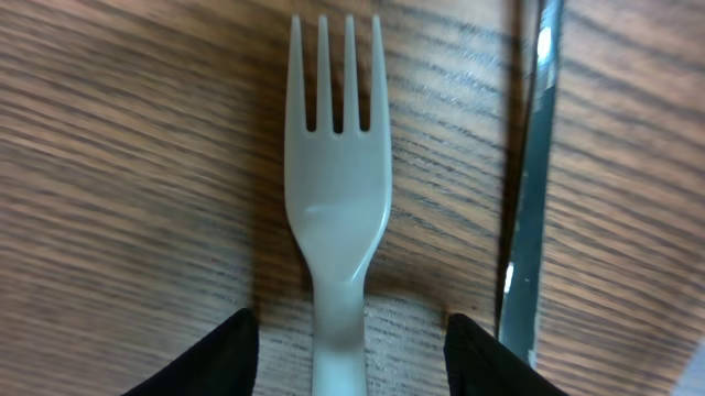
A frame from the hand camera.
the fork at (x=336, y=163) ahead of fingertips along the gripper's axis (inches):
0.4
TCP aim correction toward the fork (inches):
0.1 to the left / 1.6 up
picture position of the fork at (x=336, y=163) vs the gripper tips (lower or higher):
higher
